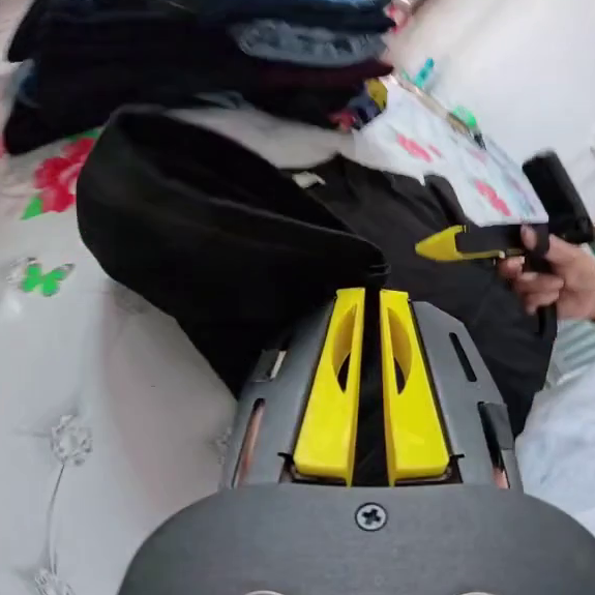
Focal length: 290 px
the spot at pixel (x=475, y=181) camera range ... 0.785 m
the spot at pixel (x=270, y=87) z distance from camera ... 0.405 m
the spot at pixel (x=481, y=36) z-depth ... 1.067 m
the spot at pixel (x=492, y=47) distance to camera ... 1.061 m
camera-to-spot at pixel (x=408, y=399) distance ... 0.072 m
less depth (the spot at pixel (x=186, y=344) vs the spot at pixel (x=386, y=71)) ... the spot at pixel (x=186, y=344)
